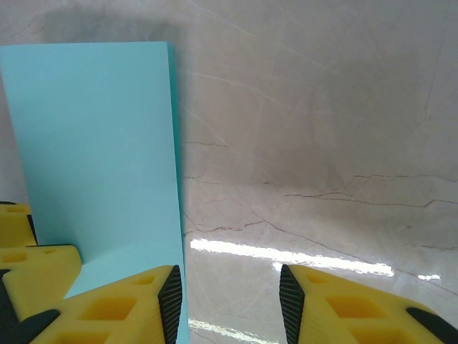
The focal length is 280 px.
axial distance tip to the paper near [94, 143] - 59 millimeters
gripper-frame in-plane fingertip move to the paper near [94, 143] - 65 millimeters to the left, 25 millimeters up
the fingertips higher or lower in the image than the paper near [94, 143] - lower
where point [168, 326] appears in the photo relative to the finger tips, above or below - below
